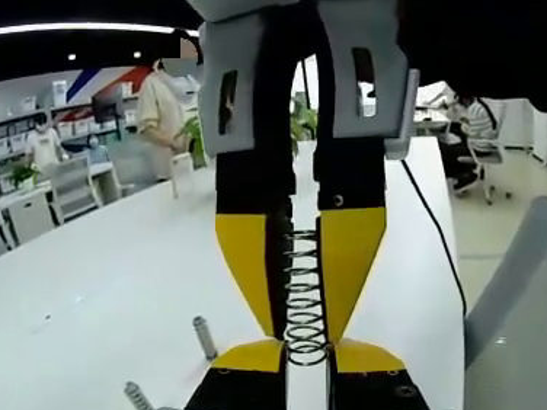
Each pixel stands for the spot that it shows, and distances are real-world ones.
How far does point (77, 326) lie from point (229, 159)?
448 millimetres

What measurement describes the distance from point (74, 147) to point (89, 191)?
241.6 centimetres

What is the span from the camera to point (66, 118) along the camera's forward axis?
4.283 meters

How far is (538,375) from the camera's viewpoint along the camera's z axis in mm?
147

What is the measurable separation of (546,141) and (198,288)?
4714 mm

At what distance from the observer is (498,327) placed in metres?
0.231

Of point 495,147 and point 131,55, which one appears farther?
point 131,55

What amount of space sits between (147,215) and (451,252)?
0.832m

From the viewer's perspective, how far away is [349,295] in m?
0.093

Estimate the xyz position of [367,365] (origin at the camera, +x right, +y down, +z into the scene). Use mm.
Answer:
(27, 49, 82)

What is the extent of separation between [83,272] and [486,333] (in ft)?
2.323

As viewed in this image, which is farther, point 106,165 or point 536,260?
point 106,165

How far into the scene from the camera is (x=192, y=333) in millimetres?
358

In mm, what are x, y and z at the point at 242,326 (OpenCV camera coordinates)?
(-42, 151, 364)

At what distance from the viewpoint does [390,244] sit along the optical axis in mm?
502

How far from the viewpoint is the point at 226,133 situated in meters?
0.110

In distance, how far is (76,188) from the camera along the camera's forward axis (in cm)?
256.8

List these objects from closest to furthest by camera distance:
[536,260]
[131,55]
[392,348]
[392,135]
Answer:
[392,135] → [536,260] → [392,348] → [131,55]

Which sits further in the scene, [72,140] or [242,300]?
[72,140]

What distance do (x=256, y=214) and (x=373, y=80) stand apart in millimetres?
59

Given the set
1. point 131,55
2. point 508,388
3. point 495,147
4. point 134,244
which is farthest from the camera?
point 131,55

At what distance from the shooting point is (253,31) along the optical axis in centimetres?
10.8

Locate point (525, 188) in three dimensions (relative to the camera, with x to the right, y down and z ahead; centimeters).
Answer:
(289.9, -18.1, 268.2)
